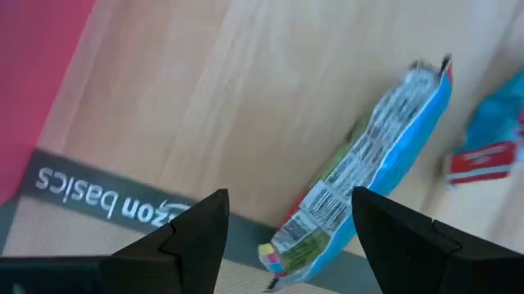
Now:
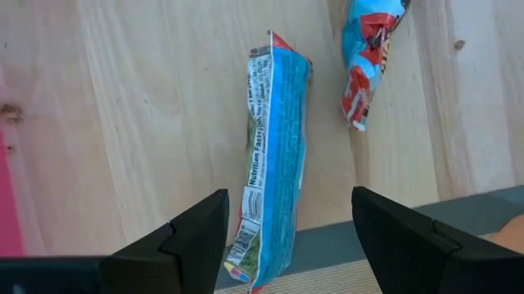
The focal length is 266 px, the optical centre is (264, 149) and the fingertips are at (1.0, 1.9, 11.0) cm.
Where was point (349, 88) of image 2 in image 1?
[482, 155]
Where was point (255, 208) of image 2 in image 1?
[321, 207]
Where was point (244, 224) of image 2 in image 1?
[299, 216]
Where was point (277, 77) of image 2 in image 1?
[431, 104]
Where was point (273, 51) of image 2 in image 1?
[442, 78]
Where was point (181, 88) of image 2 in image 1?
[320, 49]
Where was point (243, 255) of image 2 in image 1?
[291, 246]
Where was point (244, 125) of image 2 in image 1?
[353, 121]
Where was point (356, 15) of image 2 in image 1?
[520, 94]
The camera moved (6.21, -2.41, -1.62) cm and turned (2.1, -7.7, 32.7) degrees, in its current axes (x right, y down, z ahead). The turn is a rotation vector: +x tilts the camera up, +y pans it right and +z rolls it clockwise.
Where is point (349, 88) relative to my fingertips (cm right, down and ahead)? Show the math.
In image 1: (482, 155)
Lens distortion: small
Without the rotation = (482, 155) rotated by (-2.1, 7.7, -32.7) degrees = (512, 22)
Parallax in x = 512 - 349 = 163 px
Pixels from centre = 512 - 264 = 248 px
Depth = (focal length · move right - pixels from centre · move ahead) / parallax = (266 · 6.21 - 248 · (-1.62)) / 163 = (1651.86 - (-401.76)) / 163 = 2053.62 / 163 = 12.6 cm
Right of the camera = (x - centre x) · depth / focal length = (349 - 264) · 12.6 / 266 = 4.0 cm
Down from the camera = (y - centre y) · depth / focal length = (88 - 149) · 12.6 / 266 = -2.9 cm
Offset = (right, down, depth) - fingertips = (4.0, -2.9, 12.6) - (1.0, 1.9, 11.0) = (3.0, -4.8, 1.6) cm
Is that point where the fingertips would close? no
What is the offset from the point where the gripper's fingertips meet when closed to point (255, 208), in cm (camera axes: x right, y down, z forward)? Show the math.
In image 1: (321, 207)
Lens distortion: small
Without the rotation = (321, 207) rotated by (-2.1, 7.7, -32.7) degrees = (385, 167)
Parallax in x = 385 - 255 = 130 px
Pixels from centre = 385 - 264 = 121 px
Depth = (focal length · move right - pixels from centre · move ahead) / parallax = (266 · 6.21 - 121 · (-1.62)) / 130 = (1651.86 - (-196.02)) / 130 = 1847.88 / 130 = 14.2 cm
Right of the camera = (x - centre x) · depth / focal length = (255 - 264) · 14.2 / 266 = -0.5 cm
Down from the camera = (y - centre y) · depth / focal length = (208 - 149) · 14.2 / 266 = 3.1 cm
Offset = (right, down, depth) - fingertips = (-0.5, 3.1, 14.2) - (1.0, 1.9, 11.0) = (-1.5, 1.2, 3.2) cm
Is that point where the fingertips would close? no
